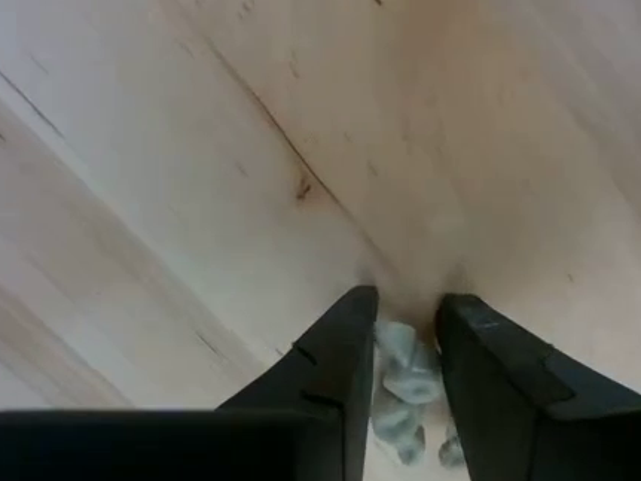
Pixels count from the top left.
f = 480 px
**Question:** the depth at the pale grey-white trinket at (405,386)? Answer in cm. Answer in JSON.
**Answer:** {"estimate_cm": 10.8}

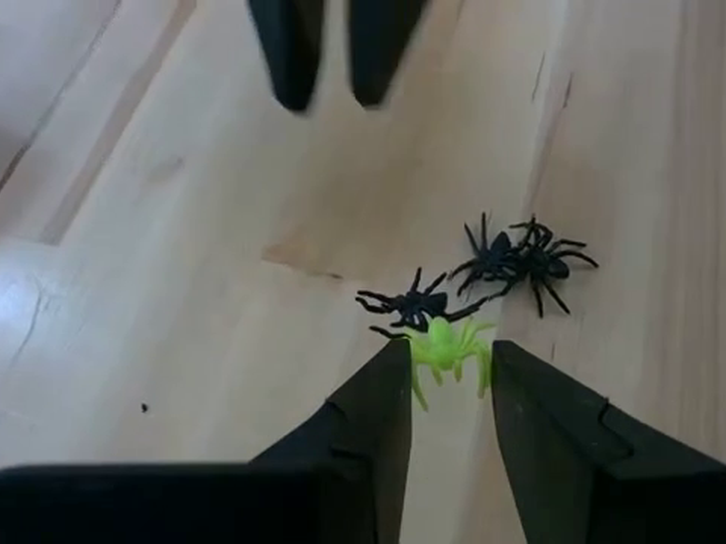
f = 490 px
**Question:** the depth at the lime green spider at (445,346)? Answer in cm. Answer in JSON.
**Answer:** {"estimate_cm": 11.1}

